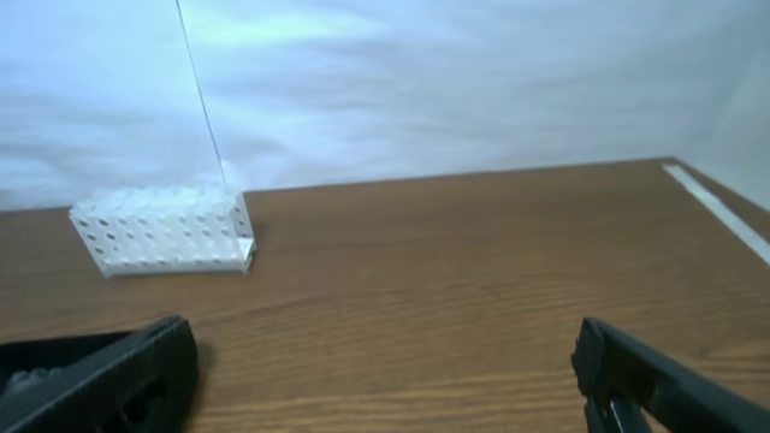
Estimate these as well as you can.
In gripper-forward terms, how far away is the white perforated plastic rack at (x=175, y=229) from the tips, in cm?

28.2cm.

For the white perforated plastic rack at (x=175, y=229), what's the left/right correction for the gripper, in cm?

Left by 25.9cm.

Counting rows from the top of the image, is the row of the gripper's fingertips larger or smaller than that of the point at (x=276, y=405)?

Smaller.

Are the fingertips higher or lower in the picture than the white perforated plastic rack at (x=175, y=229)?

Lower.

